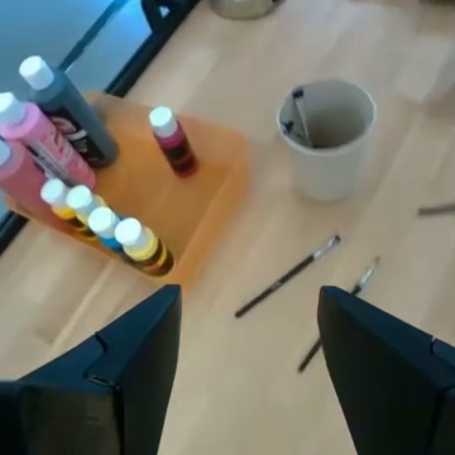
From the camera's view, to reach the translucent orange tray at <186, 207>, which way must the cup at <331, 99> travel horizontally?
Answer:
Left.
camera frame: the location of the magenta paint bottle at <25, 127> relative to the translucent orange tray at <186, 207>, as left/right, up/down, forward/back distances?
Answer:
Left by 16 centimetres, up by 8 centimetres, back by 8 centimetres.
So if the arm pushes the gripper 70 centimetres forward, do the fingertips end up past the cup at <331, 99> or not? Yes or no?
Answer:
Yes.
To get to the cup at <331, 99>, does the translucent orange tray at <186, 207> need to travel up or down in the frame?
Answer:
Up.
